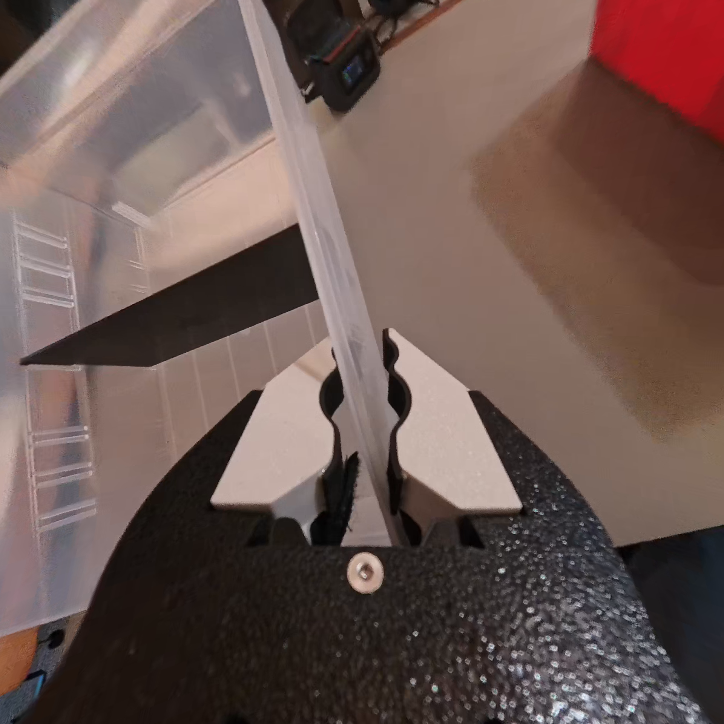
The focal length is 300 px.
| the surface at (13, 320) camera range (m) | 0.18 |
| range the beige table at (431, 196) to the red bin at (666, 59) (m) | 0.18 |
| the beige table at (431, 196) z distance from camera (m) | 0.31 |
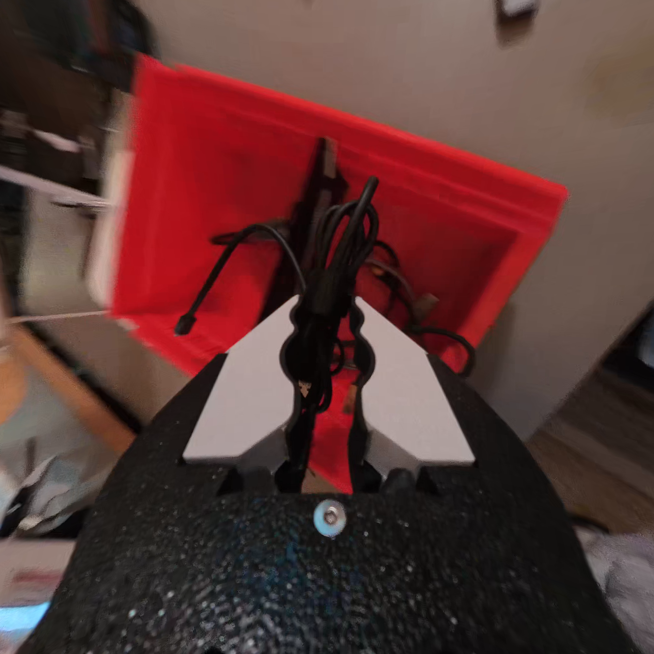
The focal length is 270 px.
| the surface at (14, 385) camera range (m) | 0.24 |
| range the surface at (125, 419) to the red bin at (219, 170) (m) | 0.42 |
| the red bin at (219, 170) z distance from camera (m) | 0.28 |
